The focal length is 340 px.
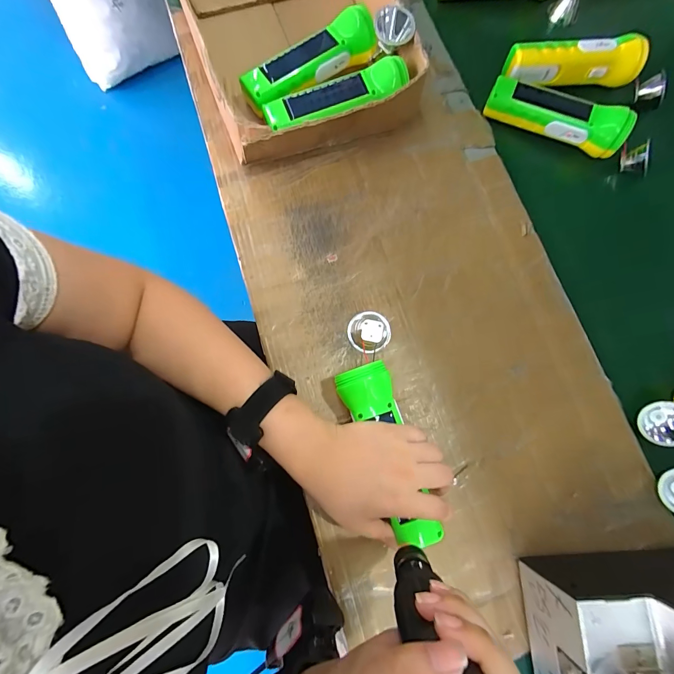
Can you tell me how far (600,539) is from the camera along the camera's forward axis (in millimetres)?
326

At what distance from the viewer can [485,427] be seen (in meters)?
0.349

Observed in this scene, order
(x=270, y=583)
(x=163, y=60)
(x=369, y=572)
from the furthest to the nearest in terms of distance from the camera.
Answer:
(x=163, y=60), (x=270, y=583), (x=369, y=572)

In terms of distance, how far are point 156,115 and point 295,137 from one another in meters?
1.274

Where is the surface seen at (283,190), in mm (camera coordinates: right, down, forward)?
(-63, -174, 406)

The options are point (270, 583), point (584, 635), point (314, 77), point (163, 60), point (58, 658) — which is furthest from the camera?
point (163, 60)

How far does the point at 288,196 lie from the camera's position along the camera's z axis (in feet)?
1.325

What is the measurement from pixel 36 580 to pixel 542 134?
1.945ft

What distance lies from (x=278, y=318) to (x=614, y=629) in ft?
1.201

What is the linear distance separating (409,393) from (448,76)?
419 millimetres

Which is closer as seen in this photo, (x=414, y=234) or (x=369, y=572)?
(x=369, y=572)

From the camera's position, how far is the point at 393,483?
271 mm

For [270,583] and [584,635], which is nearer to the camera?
[584,635]

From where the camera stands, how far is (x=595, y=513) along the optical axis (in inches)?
13.15

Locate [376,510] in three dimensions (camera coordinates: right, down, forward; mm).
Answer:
(31, 139, 274)

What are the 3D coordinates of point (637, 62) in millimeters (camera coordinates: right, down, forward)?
(376, -343, 430)

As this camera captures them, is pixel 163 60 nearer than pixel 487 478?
No

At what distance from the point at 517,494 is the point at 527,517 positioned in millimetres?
22

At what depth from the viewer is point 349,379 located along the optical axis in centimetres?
30.8

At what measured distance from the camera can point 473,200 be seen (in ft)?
1.343

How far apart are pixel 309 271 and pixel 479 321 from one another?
0.194 meters

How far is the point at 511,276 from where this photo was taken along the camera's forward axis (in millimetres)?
390

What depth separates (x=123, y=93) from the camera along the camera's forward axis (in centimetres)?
125.7
